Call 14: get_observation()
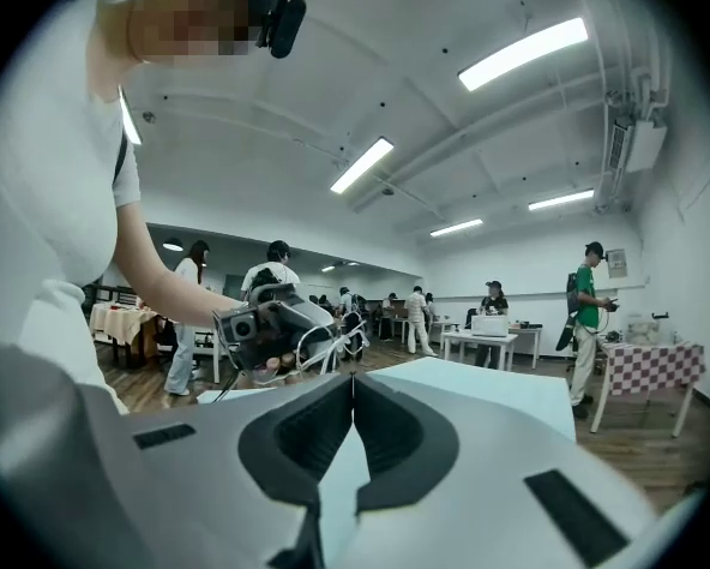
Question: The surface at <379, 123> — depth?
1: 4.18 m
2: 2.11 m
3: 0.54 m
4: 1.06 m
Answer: 2: 2.11 m

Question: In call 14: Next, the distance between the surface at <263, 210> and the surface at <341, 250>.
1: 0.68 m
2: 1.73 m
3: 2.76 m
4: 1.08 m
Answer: 2: 1.73 m

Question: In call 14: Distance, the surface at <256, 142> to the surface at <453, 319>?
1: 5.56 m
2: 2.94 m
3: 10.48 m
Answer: 1: 5.56 m

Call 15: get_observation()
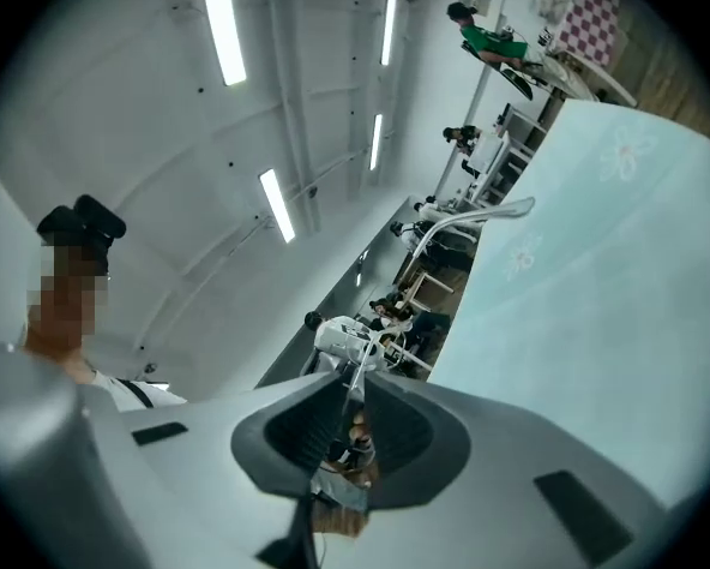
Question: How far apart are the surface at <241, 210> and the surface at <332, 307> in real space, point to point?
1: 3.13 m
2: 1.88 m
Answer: 1: 3.13 m

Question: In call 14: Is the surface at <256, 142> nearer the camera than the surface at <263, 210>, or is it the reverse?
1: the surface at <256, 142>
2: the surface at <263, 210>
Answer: 1: the surface at <256, 142>

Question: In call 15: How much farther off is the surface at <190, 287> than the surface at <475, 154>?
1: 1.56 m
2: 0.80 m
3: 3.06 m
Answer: 2: 0.80 m

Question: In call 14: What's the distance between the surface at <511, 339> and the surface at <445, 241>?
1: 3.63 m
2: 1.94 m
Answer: 1: 3.63 m

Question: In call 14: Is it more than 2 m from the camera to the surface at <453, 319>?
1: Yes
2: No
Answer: 1: Yes

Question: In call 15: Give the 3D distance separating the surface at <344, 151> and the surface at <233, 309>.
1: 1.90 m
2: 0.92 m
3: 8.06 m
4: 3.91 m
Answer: 4: 3.91 m

